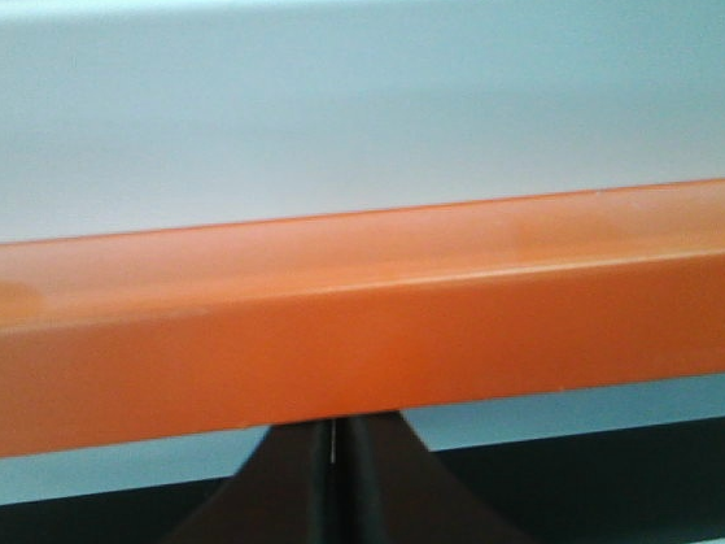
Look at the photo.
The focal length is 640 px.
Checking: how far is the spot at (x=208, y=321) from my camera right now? About 3.4 inches from the camera.
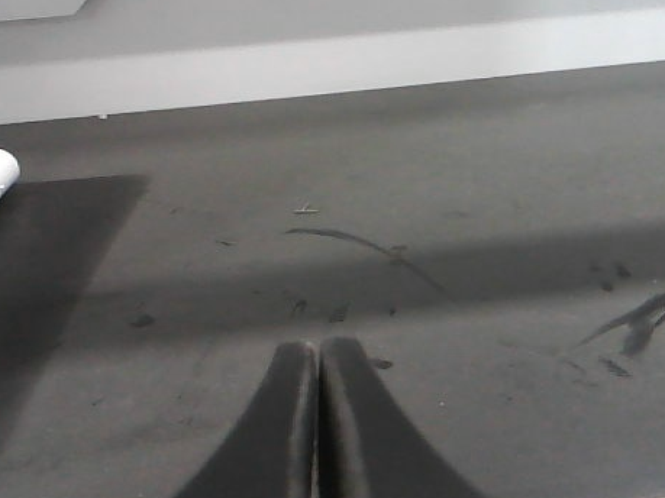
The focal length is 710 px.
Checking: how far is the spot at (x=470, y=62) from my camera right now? About 37.9 inches from the camera.
